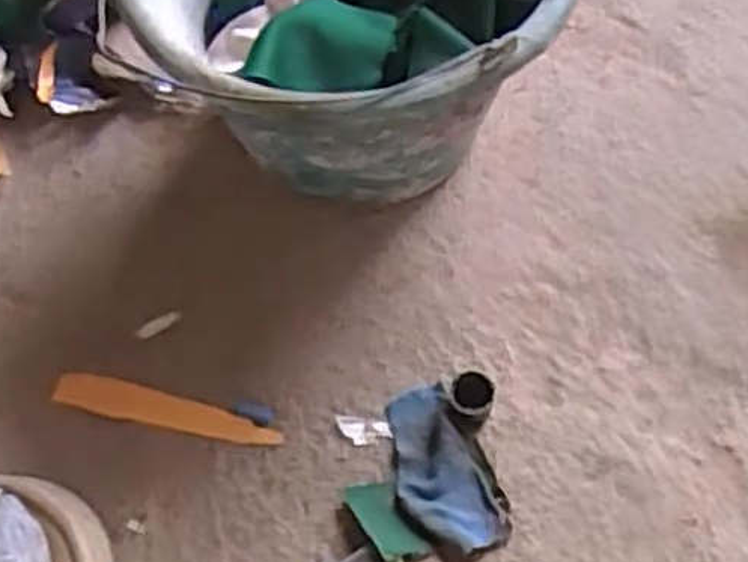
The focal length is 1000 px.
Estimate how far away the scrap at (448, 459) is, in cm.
53.6
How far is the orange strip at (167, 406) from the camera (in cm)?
54.6
